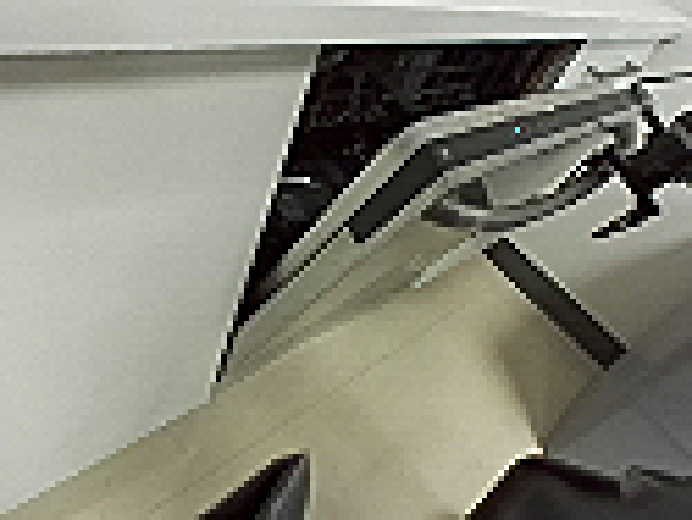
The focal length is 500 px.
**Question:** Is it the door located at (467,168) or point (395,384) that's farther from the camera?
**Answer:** point (395,384)

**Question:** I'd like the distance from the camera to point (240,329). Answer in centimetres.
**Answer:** Point (240,329) sits about 82 centimetres away.

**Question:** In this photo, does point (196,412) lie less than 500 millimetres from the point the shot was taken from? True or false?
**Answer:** false

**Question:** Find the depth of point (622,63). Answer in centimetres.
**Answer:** It's 112 centimetres away.

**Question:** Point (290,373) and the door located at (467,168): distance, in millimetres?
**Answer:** Looks like 844 millimetres.

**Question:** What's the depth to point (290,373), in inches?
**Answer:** Roughly 46 inches from the viewpoint.

